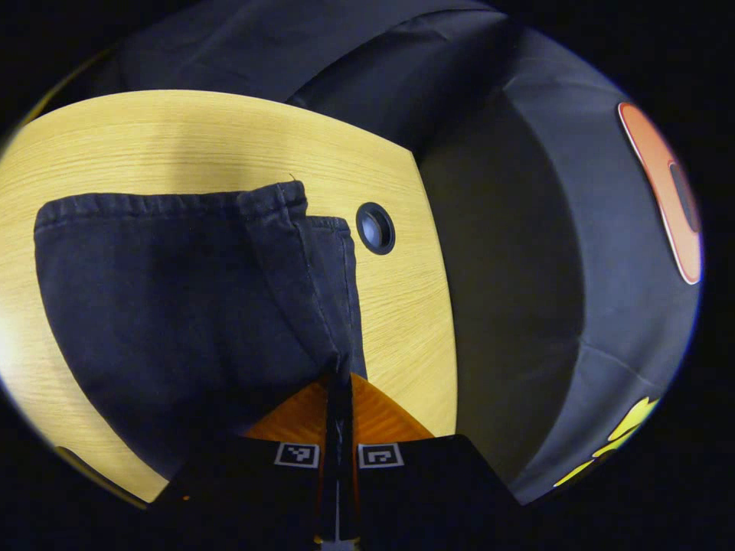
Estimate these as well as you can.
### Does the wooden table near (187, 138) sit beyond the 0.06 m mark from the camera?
yes

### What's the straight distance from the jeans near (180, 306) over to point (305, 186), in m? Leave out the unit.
0.140

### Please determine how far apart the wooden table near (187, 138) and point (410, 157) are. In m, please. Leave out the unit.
0.319

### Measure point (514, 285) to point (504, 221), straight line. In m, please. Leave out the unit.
0.081

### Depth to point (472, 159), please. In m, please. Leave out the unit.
0.247

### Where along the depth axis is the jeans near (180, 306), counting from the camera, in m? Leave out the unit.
0.098

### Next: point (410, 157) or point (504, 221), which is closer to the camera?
point (504, 221)

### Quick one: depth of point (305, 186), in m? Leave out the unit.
0.181

